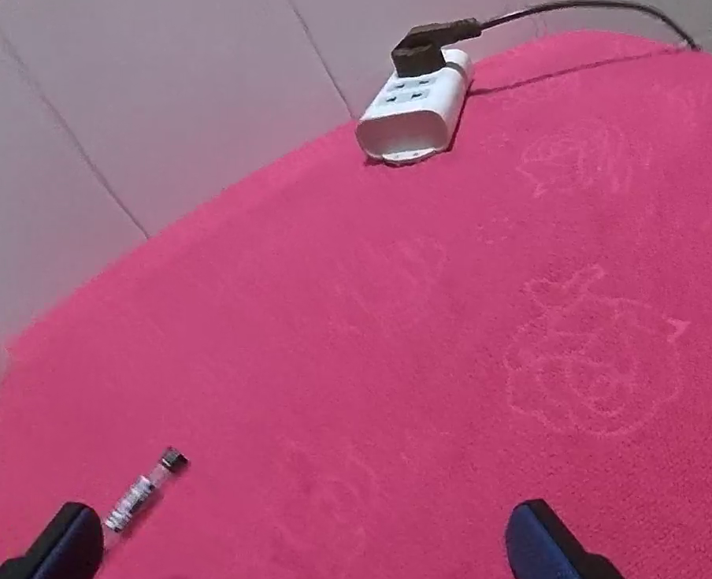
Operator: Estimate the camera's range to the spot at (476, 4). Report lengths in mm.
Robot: The depth is 359 mm.
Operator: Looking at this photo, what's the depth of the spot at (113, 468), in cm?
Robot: Depth: 18.6 cm.
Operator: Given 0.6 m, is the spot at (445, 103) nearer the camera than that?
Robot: Yes
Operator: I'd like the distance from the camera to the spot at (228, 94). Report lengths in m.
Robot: It's roughly 0.340 m from the lens.
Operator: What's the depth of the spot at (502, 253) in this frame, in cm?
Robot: Approximately 19.2 cm.
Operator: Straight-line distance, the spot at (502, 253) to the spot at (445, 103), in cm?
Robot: The distance is about 12.6 cm.
